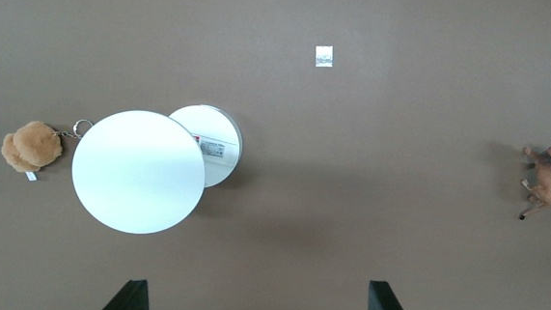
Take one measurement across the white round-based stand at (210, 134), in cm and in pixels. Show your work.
True size ≈ 10.6 cm
Edges: (195, 105), (230, 173)
Size in the image = sqrt((230 - 195)^2 + (173 - 105)^2) = 76 px
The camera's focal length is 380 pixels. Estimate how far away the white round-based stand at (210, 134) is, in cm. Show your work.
Distance = focal length * true size / size in the image = 380 * 10.6 / 76 = 53.0 cm
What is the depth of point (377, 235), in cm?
57.7
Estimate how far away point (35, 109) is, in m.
0.552
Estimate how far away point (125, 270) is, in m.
0.586
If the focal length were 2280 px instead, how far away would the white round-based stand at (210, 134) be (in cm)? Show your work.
Distance = focal length * true size / size in the image = 2280 * 10.6 / 76 = 318.0 cm
